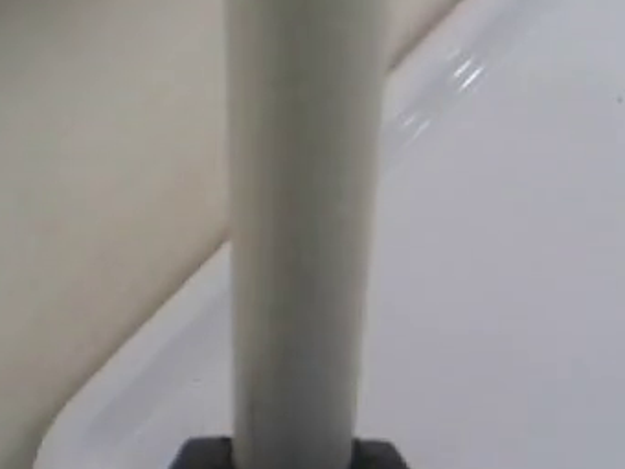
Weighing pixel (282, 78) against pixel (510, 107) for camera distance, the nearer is pixel (282, 78).
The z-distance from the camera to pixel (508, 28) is 22 centimetres.
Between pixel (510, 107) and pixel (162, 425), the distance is 11 centimetres.
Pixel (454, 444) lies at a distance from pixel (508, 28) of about 10 centimetres.
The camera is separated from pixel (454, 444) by 22 centimetres.
